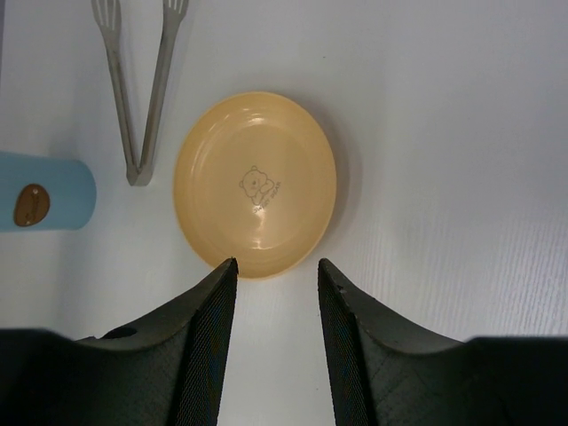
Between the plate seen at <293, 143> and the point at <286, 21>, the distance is 5.3 in.
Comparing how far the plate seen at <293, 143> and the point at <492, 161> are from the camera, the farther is the plate seen at <293, 143>.
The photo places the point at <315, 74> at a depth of 14.2 in.
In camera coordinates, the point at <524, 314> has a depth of 11.3 in.
